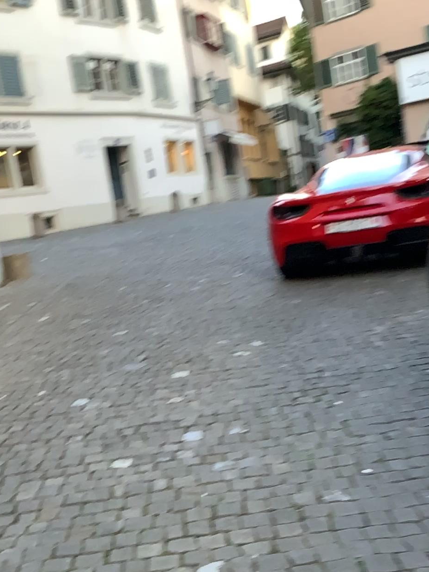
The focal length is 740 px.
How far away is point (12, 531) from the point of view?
3018mm

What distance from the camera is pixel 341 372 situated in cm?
454

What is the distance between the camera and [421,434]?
136 inches

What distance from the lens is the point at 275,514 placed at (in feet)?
9.44

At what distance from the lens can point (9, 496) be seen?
338cm

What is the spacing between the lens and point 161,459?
3.60 meters

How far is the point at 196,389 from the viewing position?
4652 mm

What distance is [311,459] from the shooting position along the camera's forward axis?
335 cm

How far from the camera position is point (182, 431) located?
13.0 feet
